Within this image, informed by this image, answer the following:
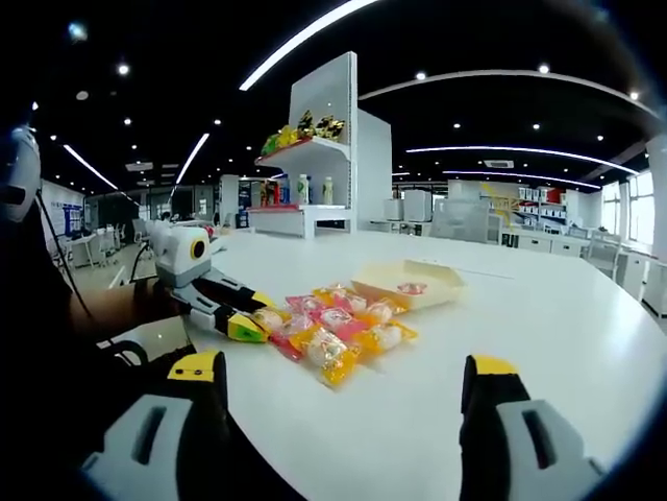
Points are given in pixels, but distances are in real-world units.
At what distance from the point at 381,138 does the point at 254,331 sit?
12.530 ft

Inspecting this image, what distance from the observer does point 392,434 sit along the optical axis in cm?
11.2

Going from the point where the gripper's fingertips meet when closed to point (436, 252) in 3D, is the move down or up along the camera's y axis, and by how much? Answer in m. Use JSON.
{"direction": "up", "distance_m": 0.056}

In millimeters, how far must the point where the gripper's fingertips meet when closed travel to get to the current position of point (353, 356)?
81

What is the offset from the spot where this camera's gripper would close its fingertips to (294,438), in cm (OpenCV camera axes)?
(-4.5, 7.3, -2.0)

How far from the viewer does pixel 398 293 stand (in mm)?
298

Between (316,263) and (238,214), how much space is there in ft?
21.559

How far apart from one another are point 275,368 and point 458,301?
12.09 inches

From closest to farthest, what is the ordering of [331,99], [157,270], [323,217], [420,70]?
[157,270]
[323,217]
[331,99]
[420,70]

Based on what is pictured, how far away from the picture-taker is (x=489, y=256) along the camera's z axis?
0.669 metres

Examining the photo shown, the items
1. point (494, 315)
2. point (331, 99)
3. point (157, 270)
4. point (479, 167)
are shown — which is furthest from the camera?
point (479, 167)

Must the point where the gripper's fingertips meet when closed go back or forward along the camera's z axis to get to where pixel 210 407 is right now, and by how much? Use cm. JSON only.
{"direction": "back", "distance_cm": 7.3}

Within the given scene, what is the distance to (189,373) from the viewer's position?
0.068 meters

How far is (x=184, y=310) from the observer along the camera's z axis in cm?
20.9

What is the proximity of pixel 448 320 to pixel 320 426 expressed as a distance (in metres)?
0.226

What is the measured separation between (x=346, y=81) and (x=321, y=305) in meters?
1.470

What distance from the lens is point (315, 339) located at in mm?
202

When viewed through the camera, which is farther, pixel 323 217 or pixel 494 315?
pixel 323 217

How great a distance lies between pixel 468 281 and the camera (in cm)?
43.4

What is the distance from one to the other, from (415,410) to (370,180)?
3320mm

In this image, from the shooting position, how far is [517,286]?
1.240 ft

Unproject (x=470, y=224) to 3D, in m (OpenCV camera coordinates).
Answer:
(0.914, -0.196, 1.388)

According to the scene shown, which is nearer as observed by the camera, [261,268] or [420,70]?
[261,268]

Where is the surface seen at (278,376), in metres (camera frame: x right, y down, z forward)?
(-0.060, 0.115, 0.175)

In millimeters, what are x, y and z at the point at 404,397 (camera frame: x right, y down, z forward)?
(51, 120, 149)

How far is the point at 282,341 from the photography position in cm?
21.5

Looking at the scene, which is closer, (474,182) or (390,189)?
(390,189)
